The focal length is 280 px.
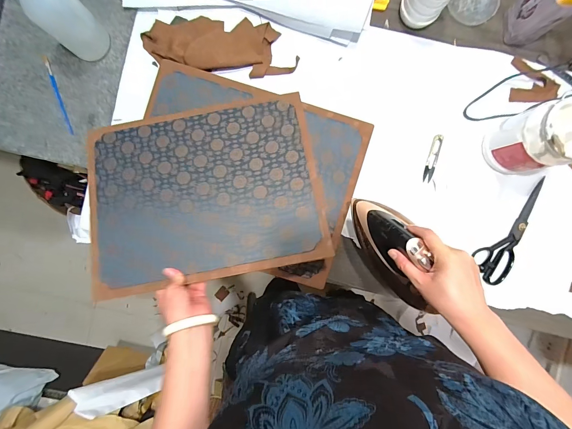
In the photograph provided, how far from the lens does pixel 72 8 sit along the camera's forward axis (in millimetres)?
487

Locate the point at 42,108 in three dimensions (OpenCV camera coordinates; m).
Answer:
(-0.492, -0.215, 0.575)

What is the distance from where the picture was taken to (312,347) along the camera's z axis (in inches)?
11.23

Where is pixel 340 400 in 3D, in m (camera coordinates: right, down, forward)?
(0.037, 0.127, 0.194)

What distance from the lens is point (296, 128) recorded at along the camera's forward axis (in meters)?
0.543

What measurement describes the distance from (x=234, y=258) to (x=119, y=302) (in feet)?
3.580

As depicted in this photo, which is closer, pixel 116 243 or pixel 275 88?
pixel 116 243

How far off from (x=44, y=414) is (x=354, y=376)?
100.1 cm

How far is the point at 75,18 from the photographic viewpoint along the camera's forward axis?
19.66 inches

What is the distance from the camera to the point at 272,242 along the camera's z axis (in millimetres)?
505

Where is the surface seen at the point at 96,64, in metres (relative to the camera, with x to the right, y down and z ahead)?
(-0.386, -0.306, 0.578)

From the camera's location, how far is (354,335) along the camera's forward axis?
32.7 centimetres

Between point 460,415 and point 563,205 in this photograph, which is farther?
point 563,205

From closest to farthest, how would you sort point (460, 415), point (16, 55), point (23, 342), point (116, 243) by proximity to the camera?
1. point (460, 415)
2. point (116, 243)
3. point (16, 55)
4. point (23, 342)

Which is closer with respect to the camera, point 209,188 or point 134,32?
point 209,188

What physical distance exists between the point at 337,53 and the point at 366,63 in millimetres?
66

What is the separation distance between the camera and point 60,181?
0.974m

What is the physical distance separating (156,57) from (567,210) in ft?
3.059

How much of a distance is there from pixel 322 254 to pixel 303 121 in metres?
0.255

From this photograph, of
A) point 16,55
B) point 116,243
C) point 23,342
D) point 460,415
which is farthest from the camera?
point 23,342

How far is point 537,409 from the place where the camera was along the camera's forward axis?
0.620 feet

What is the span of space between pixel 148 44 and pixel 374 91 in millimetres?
482

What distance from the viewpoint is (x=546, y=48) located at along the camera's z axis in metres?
0.624
